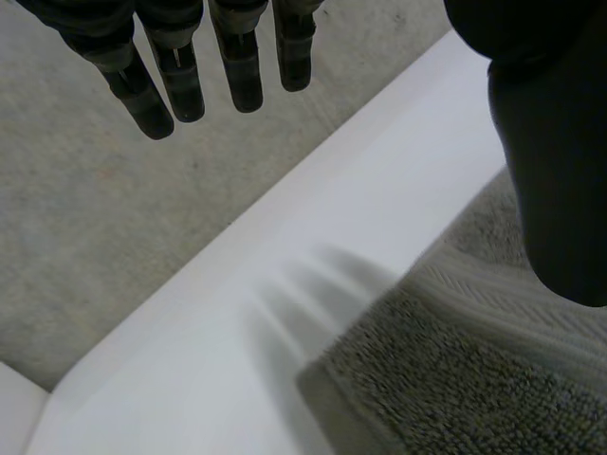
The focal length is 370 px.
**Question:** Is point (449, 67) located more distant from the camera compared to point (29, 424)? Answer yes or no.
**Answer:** Yes

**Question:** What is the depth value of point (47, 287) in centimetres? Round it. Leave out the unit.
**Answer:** 49

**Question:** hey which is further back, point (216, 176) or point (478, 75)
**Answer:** point (216, 176)

